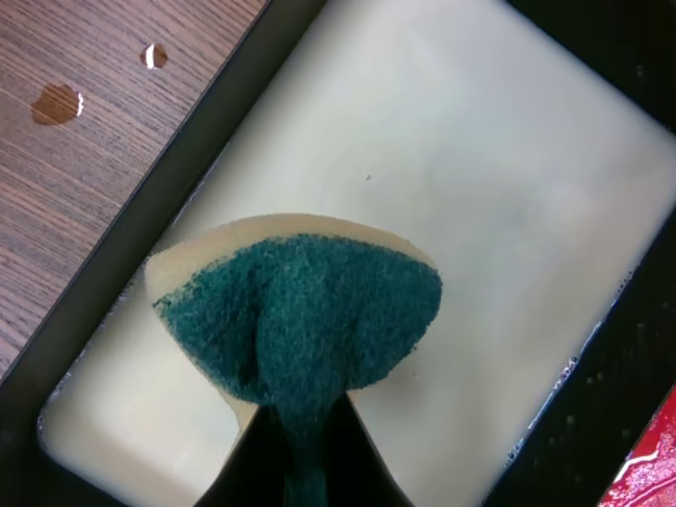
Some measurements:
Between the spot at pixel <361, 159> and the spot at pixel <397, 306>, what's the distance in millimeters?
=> 107 millimeters
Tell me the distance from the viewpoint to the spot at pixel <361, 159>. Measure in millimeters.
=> 187 millimeters
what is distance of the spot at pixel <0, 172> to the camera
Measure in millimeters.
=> 169 millimeters
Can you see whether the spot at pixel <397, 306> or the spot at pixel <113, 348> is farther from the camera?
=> The spot at pixel <113, 348>
